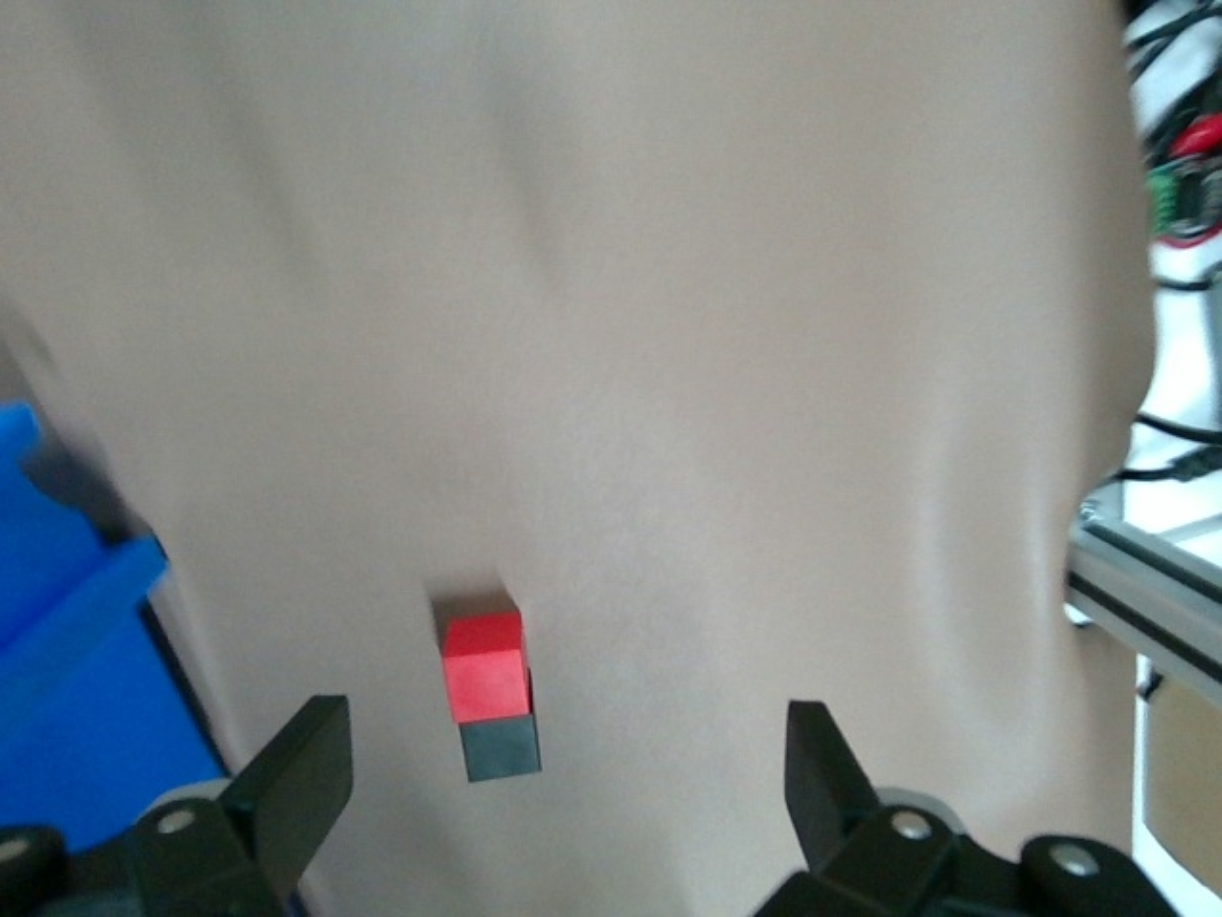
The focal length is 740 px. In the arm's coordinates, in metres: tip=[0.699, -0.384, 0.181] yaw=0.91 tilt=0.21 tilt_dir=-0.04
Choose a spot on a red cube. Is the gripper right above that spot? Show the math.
Red cube: at (485, 648)
Going straight down, the gripper lands at: (544, 503)
Error right in the image: about -0.030 m
Error up in the image: about -0.061 m
Image right, in the arm's axes = (cos(yaw), sin(yaw)) = (cos(0.91), sin(0.91)) = (0.614, 0.790)
Image up, in the arm's axes = (-sin(yaw), cos(yaw)) = (-0.790, 0.614)
Move = error right * image right + error up * image up = -0.030 * (0.614, 0.790) + (-0.061) * (-0.790, 0.614) = (0.030, -0.061) m
Goal = tip + move = (0.699, -0.384) + (0.030, -0.061) = (0.729, -0.445) m
Length of the move = sqrt(0.030^2 + (-0.061)^2) = 0.068 m
Lined up (within 0.02 m)? 0.068 >= 0.02, so no
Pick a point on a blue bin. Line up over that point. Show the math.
Blue bin: at (100, 734)
Going straight down, the gripper lands at: (544, 503)
Error right in the image: about -0.212 m
Error up in the image: about -0.102 m
Image right, in the arm's axes = (cos(yaw), sin(yaw)) = (cos(0.91), sin(0.91)) = (0.614, 0.790)
Image up, in the arm's axes = (-sin(yaw), cos(yaw)) = (-0.790, 0.614)
Move = error right * image right + error up * image up = -0.212 * (0.614, 0.790) + (-0.102) * (-0.790, 0.614) = (-0.050, -0.230) m
Goal = tip + move = (0.699, -0.384) + (-0.050, -0.230) = (0.649, -0.614) m
Length of the move = sqrt((-0.050)^2 + (-0.230)^2) = 0.235 m
Already lined up (within 0.02 m)? 0.235 >= 0.02, so no
